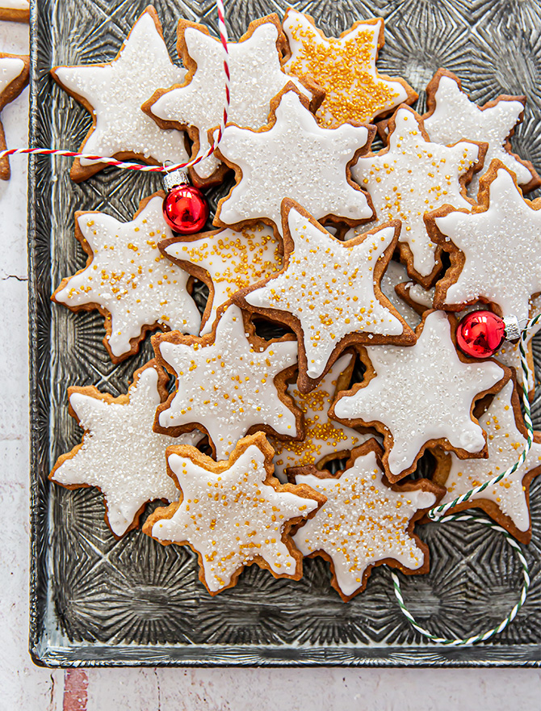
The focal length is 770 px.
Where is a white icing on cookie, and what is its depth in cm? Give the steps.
Pixel: (421, 395)
Edge pixels: (339, 418), (489, 361)
Size in pixels = √((489 − 339)² + (418 − 361)²) = 160 px
Physical size ≈ 7.6 cm
Depth = focal length × physical size ÷ size in pixels = 770 × 7.6 ÷ 160 = 36.6 cm
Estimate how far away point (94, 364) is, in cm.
39.6
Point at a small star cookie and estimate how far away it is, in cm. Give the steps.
Pixel: (233, 513)
Edge pixels: (170, 476), (301, 555)
Size in pixels = √((301 − 170)² + (555 − 476)²) = 153 px
Physical size ≈ 7.3 cm
Depth = focal length × physical size ÷ size in pixels = 770 × 7.3 ÷ 153 = 36.7 cm
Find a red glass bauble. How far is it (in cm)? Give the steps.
Pixel: (480, 334)
Edge pixels: (459, 347), (503, 321)
Size in pixels = √((503 − 459)² + (347 − 321)²) = 51 px
Physical size ≈ 2.4 cm
Depth = focal length × physical size ÷ size in pixels = 770 × 2.4 ÷ 51 = 36.2 cm
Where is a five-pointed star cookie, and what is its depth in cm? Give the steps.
Pixel: (329, 292)
Edge pixels: (293, 201), (343, 348)
Size in pixels = √((343 − 293)² + (348 − 201)²) = 155 px
Physical size ≈ 7.1 cm
Depth = focal length × physical size ÷ size in pixels = 770 × 7.1 ÷ 155 = 35.3 cm
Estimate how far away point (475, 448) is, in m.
0.362
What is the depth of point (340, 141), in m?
0.358
